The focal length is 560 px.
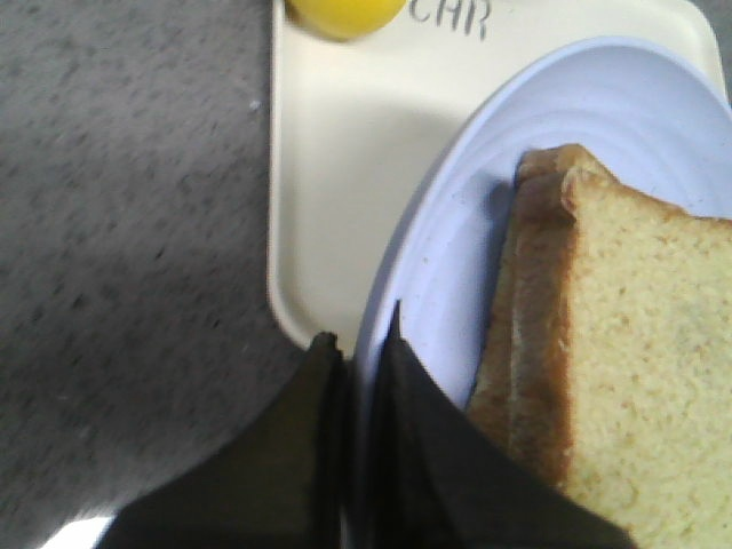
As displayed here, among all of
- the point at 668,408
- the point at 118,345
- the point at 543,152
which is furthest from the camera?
the point at 118,345

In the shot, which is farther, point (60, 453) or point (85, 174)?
point (85, 174)

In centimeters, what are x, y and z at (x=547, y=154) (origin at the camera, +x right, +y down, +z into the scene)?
(5.8, -3.0, 18.1)

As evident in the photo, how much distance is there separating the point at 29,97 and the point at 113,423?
0.427ft

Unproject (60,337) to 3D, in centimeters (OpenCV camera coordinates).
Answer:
(-11.3, 3.3, 20.8)

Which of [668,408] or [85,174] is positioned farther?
[85,174]

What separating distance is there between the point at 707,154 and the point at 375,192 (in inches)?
5.71

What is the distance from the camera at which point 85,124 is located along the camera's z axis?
229 millimetres

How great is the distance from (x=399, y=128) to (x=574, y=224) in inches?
6.41

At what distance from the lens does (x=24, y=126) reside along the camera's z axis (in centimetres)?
21.8

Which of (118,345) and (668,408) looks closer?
(668,408)

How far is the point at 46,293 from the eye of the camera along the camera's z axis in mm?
209

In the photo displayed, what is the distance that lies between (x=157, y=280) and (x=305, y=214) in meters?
0.073

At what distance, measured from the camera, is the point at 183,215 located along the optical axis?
0.240 metres

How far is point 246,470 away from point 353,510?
43 mm

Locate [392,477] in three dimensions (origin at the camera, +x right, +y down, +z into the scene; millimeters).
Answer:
(4, 36, 88)

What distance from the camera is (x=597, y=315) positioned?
156mm

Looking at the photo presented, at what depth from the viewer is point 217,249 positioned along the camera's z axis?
0.798ft

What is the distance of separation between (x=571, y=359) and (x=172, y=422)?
0.497ft

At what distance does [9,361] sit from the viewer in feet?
0.651

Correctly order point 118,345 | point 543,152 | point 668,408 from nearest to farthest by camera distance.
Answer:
point 668,408 → point 543,152 → point 118,345

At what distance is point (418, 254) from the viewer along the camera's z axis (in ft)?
0.539

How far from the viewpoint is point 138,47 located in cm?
24.7
